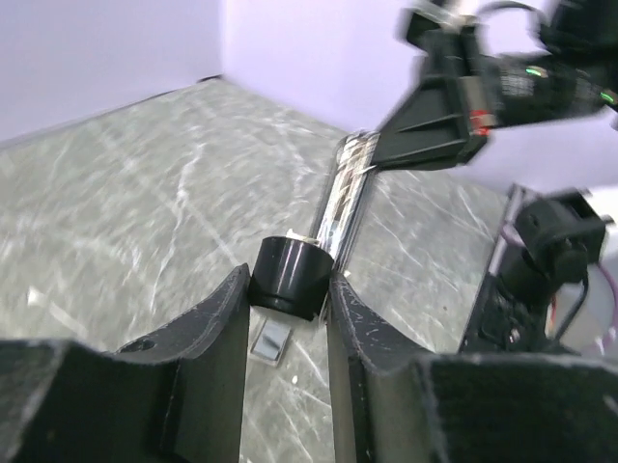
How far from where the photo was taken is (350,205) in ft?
0.917

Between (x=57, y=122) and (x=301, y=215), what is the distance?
48.3 centimetres

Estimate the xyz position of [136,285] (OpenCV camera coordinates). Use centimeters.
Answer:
(-19.8, 5.9, 43.6)

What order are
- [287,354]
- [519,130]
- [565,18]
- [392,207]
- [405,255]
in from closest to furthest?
[287,354] → [565,18] → [405,255] → [392,207] → [519,130]

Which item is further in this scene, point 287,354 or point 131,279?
point 131,279

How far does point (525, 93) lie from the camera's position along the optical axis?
0.942ft

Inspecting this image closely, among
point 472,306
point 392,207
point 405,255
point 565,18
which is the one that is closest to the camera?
point 565,18

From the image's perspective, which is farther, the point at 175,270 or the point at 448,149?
the point at 175,270

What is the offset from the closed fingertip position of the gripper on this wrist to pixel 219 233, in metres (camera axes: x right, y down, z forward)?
(-0.114, -0.018, 0.365)

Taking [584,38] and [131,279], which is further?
[131,279]

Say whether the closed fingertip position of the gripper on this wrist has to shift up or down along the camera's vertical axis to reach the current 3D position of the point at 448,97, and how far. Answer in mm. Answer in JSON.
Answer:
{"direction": "up", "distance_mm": 123}

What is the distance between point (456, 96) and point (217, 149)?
1.560 feet

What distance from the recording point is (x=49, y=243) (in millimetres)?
463

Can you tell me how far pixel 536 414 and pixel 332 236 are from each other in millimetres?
245

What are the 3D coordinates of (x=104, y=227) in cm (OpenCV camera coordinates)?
(-26.8, -0.9, 49.6)

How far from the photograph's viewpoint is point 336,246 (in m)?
0.274

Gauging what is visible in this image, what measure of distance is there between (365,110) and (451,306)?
0.471 m

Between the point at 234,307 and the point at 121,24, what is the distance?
0.772 metres

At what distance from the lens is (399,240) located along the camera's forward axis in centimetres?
55.4

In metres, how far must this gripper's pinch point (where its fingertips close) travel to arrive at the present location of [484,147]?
0.213

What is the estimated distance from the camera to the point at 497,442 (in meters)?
0.029

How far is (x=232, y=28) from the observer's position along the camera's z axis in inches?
33.46

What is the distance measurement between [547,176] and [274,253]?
711mm

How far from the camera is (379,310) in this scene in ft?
1.494

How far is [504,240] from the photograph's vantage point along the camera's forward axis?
1.914ft

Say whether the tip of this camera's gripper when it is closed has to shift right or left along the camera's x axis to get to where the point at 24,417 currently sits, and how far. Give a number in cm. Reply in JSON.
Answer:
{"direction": "left", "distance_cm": 1.7}

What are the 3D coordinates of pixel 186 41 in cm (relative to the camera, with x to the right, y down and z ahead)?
(-26.2, -41.7, 81.3)
